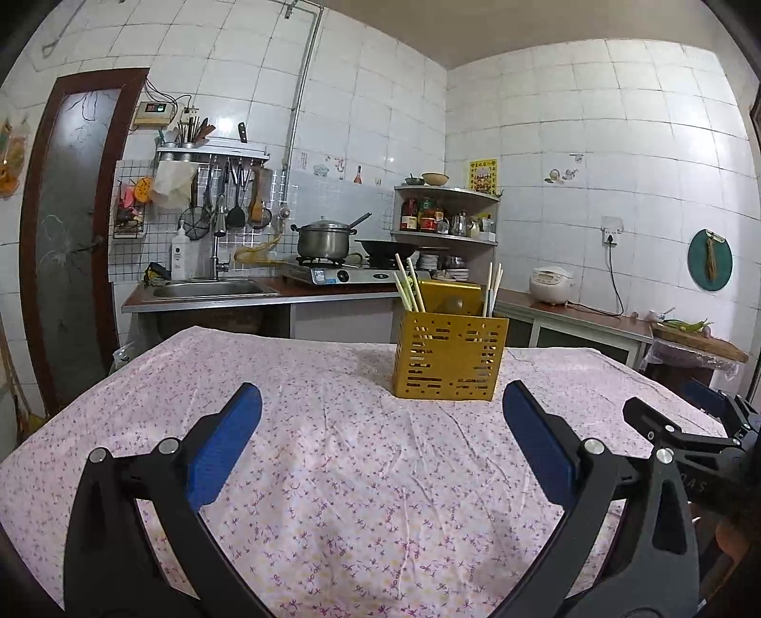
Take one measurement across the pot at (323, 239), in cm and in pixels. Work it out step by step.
Physical span ≈ 18.4 cm
Edge pixels: (331, 221), (337, 260)
Apparent span = sqrt((337 - 331)^2 + (260 - 221)^2) = 39 px
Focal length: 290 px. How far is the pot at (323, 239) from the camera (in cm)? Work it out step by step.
Depth = focal length * physical span / apparent span = 290 * 18.4 / 39 = 136.8 cm
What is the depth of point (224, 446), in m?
0.075
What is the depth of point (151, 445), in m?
0.208
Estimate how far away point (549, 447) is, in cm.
6.9
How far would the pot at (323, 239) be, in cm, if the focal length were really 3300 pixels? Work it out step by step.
Depth = focal length * physical span / apparent span = 3300 * 18.4 / 39 = 1556.9 cm
